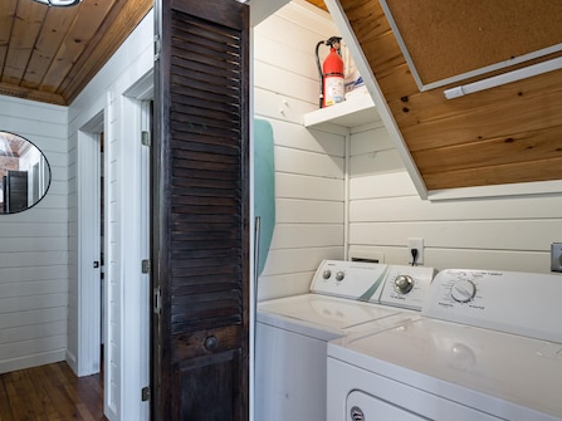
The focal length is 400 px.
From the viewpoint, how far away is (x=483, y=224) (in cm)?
170

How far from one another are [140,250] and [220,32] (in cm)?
138

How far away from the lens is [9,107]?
3.26 metres

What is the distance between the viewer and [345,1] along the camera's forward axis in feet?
5.02

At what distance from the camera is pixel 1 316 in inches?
127

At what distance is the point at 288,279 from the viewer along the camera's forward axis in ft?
6.65

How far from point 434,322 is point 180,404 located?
905mm

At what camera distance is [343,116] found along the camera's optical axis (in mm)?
1987

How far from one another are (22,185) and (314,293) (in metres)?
2.69

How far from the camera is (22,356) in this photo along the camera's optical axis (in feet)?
10.8

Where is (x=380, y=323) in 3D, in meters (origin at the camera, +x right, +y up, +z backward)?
(0.35, -0.40, -1.40)

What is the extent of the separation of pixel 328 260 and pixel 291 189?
0.43m

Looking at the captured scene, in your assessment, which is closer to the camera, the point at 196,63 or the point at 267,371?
the point at 196,63

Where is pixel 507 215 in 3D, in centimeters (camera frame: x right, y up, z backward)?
(93, -2, -163)

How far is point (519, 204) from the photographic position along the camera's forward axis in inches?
62.5

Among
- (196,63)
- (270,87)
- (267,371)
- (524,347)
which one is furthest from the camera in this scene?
(270,87)

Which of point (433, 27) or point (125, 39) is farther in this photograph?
point (125, 39)

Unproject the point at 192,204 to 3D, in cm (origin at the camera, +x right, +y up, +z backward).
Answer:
(-28, 2, -129)

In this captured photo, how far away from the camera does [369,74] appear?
1633 millimetres

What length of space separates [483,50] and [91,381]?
10.8 ft

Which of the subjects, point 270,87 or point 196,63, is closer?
point 196,63

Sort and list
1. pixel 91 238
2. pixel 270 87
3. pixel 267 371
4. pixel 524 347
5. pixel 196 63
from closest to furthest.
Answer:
pixel 524 347 → pixel 196 63 → pixel 267 371 → pixel 270 87 → pixel 91 238

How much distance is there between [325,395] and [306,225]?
37.1 inches
